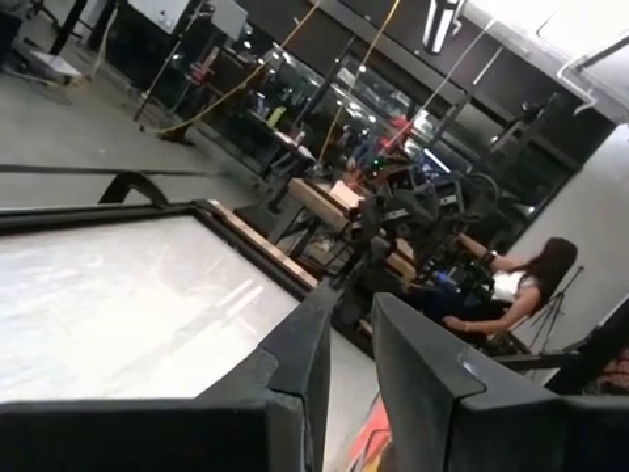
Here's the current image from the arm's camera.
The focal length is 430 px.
<question>Find the distance between the surface at [102, 314] and the surface at [549, 189].
Options: 11 feet | 17 feet</question>
<answer>17 feet</answer>
<question>What's the straight distance from the surface at [592, 239] over to the surface at [543, 227]?
Options: 1 foot | 2 feet</question>
<answer>2 feet</answer>
<question>The surface at [624, 97] is how far from the surface at [607, 203]?
Options: 8 feet | 2 feet | 1 foot | 4 feet</question>
<answer>4 feet</answer>
<question>the depth at the surface at [549, 189]?
Options: 16 feet | 22 feet</question>
<answer>16 feet</answer>
<question>Say the depth of the surface at [624, 97].
Options: 28 feet | 59 feet | 14 feet | 7 feet</question>
<answer>14 feet</answer>
<question>Does the camera see the surface at [102, 314] from a shorter distance than the surface at [592, 239]?
Options: No | Yes</question>
<answer>Yes</answer>
<question>Please tell me the depth of the surface at [607, 203] as seen from the camera.
Options: 16 feet | 10 feet</question>
<answer>16 feet</answer>
